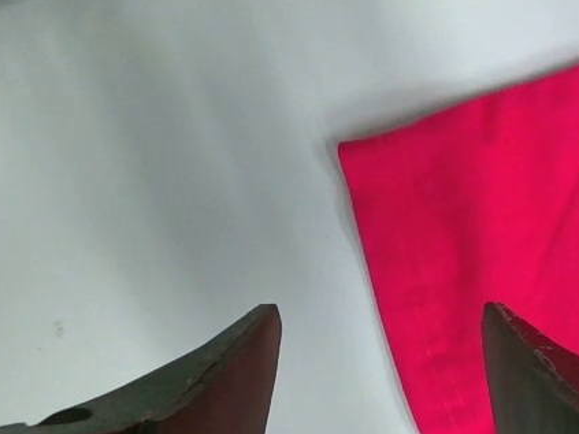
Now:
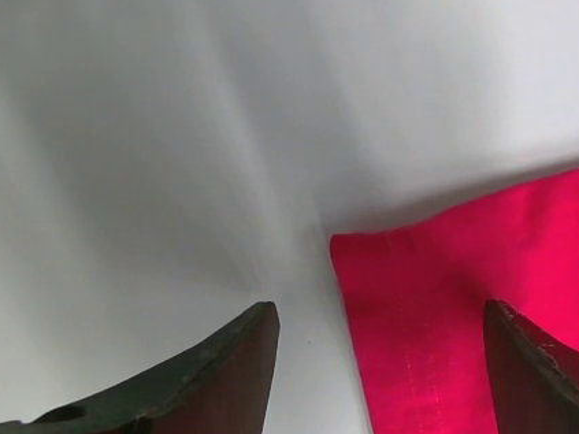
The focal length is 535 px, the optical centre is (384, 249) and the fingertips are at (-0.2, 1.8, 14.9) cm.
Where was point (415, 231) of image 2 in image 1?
[399, 136]
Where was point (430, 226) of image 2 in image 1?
[410, 132]
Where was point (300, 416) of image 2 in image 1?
[321, 299]
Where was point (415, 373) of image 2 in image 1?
[408, 256]
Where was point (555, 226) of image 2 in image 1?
[506, 131]
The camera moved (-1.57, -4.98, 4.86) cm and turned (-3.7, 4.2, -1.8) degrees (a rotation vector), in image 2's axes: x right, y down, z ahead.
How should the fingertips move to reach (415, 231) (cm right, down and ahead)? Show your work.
In image 1: (399, 136)
Lens distortion: small
With the camera's turn undone = (399, 136) rotated by (3.7, -4.2, 1.8) degrees = (364, 99)
Parallax in y = 99 - 231 = -132 px
Pixels from centre = 99 - 249 = -150 px
Depth = (focal length * move down - pixels from centre * move ahead) / parallax = (535 * (-4.98) - (-150) * 4.86) / (-132) = (-2664.3 - (-729)) / (-132) = -1935.3 / (-132) = 14.7 cm
Right of the camera = (x - centre x) * depth / focal length = (415 - 384) * 14.7 / 535 = 0.9 cm
Down from the camera = (y - centre y) * depth / focal length = (231 - 249) * 14.7 / 535 = -0.5 cm
From the fingertips = (right, down, depth) - fingertips = (0.9, -0.5, 14.7) - (-0.2, 1.8, 14.9) = (1.1, -2.3, -0.2) cm
Between the fingers? no
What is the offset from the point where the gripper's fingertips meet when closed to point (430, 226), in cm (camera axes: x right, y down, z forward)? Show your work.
In image 1: (410, 132)
Lens distortion: small
With the camera's turn undone = (410, 132) rotated by (3.7, -4.2, 1.8) degrees = (375, 96)
Parallax in y = 96 - 226 = -130 px
Pixels from centre = 96 - 249 = -153 px
Depth = (focal length * move down - pixels from centre * move ahead) / parallax = (535 * (-4.98) - (-153) * 4.86) / (-130) = (-2664.3 - (-743.58)) / (-130) = -1920.72 / (-130) = 14.8 cm
Right of the camera = (x - centre x) * depth / focal length = (430 - 384) * 14.8 / 535 = 1.3 cm
Down from the camera = (y - centre y) * depth / focal length = (226 - 249) * 14.8 / 535 = -0.6 cm
From the fingertips = (right, down, depth) - fingertips = (1.3, -0.6, 14.8) - (-0.2, 1.8, 14.9) = (1.5, -2.4, -0.1) cm
Between the fingers? no
